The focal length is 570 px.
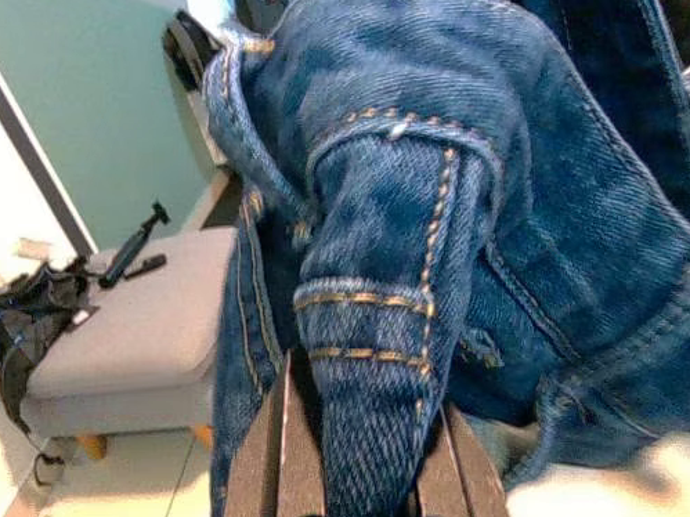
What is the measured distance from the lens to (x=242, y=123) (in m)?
0.119

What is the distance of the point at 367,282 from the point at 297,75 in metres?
0.050

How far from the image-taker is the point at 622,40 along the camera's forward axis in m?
0.157

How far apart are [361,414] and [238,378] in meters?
0.068

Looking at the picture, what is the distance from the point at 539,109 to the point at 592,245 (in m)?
0.032

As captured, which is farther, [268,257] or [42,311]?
[42,311]

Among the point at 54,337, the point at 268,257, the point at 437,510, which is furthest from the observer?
the point at 54,337

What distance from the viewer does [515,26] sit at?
10.0 cm

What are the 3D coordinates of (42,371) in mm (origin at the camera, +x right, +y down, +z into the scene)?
(-573, 214, 1023)

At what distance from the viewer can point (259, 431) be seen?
78 mm

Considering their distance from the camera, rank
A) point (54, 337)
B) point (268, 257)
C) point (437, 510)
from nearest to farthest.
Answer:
1. point (437, 510)
2. point (268, 257)
3. point (54, 337)

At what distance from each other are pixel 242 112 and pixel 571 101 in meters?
0.068

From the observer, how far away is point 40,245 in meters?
1.148

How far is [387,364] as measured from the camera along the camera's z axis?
74mm

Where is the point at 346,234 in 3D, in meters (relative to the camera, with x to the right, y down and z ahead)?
(0.000, -0.003, 0.080)

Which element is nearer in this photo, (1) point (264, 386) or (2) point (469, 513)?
(2) point (469, 513)

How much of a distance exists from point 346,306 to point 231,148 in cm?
5.9

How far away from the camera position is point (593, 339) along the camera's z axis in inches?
5.07

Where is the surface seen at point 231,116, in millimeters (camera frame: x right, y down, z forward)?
(-25, -31, 123)

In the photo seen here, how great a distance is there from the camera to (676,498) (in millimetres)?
937

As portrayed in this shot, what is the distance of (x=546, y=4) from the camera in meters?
0.156

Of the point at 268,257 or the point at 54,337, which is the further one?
the point at 54,337

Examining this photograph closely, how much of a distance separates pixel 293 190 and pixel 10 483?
4.267 feet
